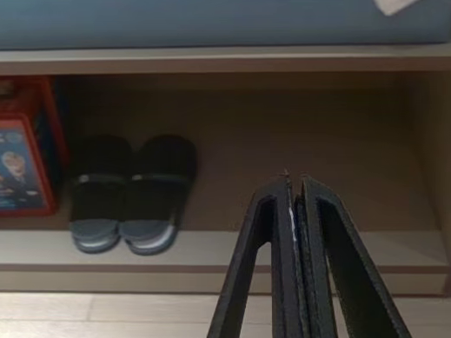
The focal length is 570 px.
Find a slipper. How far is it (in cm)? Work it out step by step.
Position in the image: (167, 164)
Edge pixels: (127, 185), (184, 204)
Span in the image = sqrt((184 - 127)^2 + (204 - 185)^2) = 60 px
Actual span ≈ 10.4 cm
Distance from the camera = focal length * actual span / span in the image = 570 * 10.4 / 60 = 98.8 cm
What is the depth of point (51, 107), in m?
0.95
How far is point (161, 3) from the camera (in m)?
0.62
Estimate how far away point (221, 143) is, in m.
1.09
